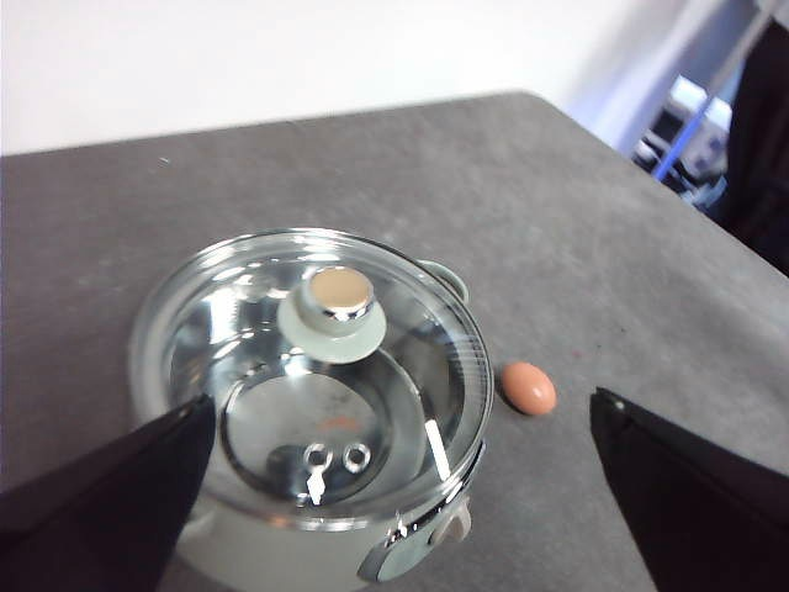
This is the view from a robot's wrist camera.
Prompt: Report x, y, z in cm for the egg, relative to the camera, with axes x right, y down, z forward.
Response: (12.3, 9.2, 54.3)

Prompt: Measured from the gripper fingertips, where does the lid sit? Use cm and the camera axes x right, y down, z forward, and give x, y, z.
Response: (-4.0, 1.1, 21.1)

